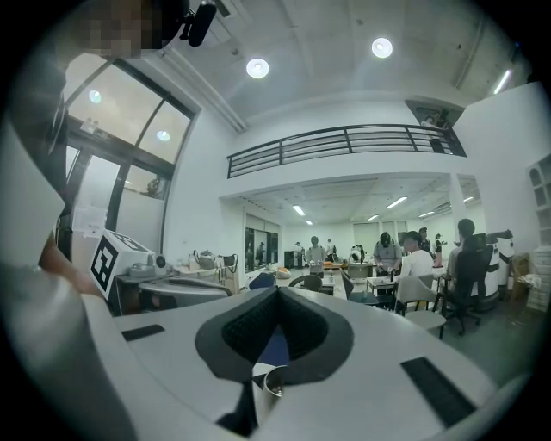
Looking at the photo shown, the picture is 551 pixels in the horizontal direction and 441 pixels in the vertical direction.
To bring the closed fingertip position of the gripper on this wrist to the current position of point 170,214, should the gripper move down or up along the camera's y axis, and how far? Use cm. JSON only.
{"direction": "up", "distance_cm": 23.5}

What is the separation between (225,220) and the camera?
12.231ft

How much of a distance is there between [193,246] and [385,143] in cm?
508.2

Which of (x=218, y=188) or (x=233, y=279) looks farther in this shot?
(x=218, y=188)

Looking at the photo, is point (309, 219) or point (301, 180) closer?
point (301, 180)

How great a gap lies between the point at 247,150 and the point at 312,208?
132.04 inches

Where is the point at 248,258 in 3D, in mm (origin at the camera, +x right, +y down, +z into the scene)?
(-1153, 1428, 5139)

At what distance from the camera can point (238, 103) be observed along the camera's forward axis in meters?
3.133

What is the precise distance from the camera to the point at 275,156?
3.203m

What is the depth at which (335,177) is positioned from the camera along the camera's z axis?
2.430 m

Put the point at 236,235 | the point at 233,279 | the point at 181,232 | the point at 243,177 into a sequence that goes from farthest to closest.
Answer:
the point at 236,235
the point at 243,177
the point at 233,279
the point at 181,232

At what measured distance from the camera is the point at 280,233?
7.404 metres

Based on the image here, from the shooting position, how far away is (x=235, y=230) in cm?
412.6

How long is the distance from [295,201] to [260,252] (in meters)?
3.004

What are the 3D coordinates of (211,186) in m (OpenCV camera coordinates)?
(-1.774, -1.010, 3.255)

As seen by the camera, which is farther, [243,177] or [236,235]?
[236,235]

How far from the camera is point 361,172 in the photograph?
2.207m

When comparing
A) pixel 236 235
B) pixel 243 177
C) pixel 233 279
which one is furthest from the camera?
pixel 236 235

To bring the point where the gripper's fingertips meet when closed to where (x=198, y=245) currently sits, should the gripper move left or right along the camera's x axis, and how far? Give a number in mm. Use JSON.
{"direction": "left", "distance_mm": 1861}

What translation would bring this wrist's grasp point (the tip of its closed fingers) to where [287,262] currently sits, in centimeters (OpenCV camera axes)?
(56.7, 204.1, 680.2)

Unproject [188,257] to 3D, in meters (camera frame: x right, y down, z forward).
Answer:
(-1.644, 0.625, 2.141)

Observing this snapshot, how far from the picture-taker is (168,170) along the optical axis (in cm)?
238.7

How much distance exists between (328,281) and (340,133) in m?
3.374

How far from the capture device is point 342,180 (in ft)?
8.173

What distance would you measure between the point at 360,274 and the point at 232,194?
5.331 m

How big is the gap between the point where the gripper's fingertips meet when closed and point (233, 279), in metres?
3.177

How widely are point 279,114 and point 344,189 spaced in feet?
10.454
